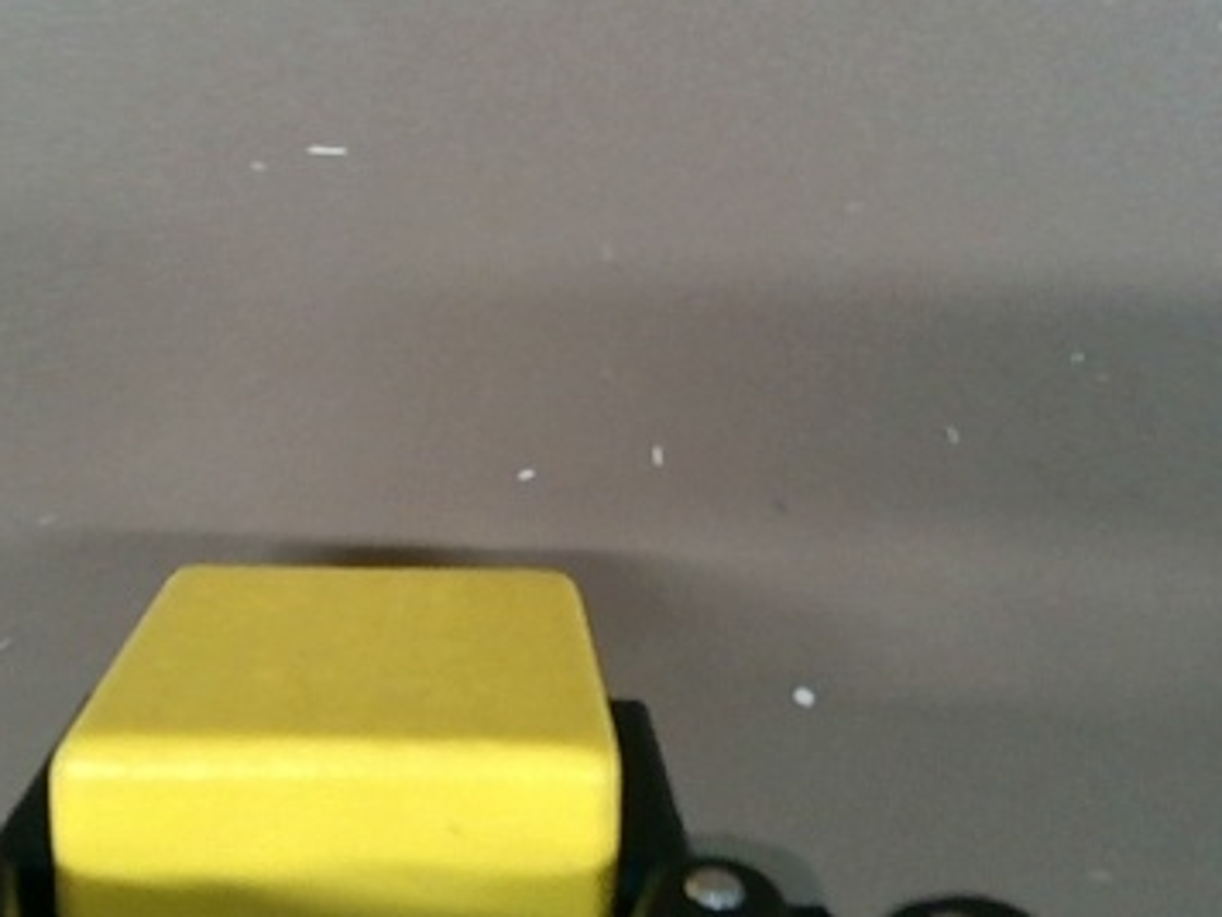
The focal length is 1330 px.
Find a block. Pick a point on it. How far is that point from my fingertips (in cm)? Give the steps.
Where the fingertips would meet: at (374, 774), depth ≈ 16.4 cm
Block: at (334, 784), depth ≈ 11.4 cm
Ahead = object depth − fingertip depth = 11.4 − 16.4 = -5.0 cm
Right of the fingertips ≈ 0.0 cm
Down from the fingertips ≈ -1.7 cm
Total distance = √(ahead² + right² + down²) = √((-5.0)² + 0.0² + (-1.7)²) = 5.3 cm
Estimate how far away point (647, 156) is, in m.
0.17
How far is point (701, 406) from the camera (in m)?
0.18
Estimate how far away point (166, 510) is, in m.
0.18
